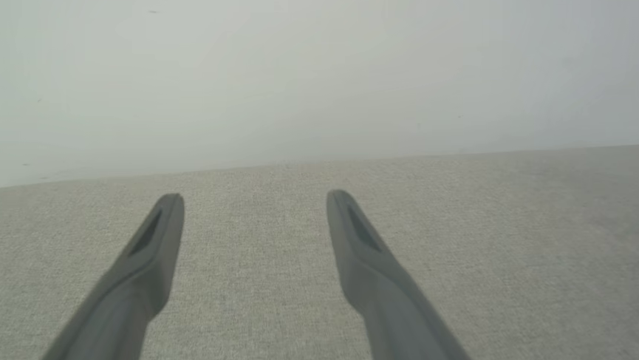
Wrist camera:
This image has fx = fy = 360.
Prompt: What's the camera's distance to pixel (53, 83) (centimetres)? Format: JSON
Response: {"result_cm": 52.1}

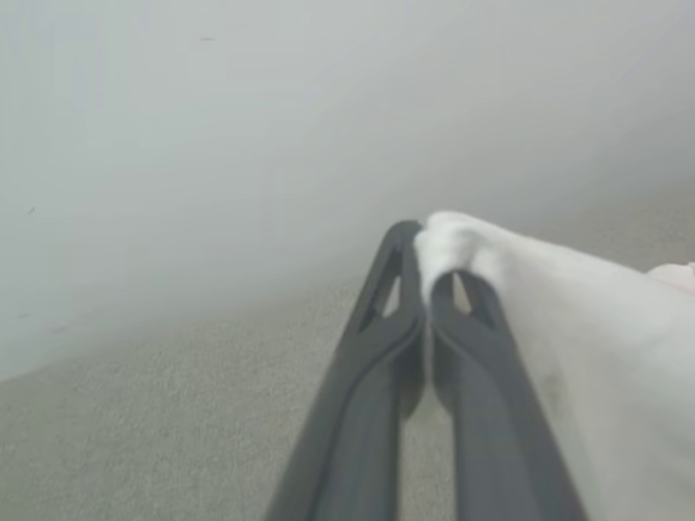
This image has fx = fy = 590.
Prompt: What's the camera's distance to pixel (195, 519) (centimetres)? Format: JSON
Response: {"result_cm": 31.8}

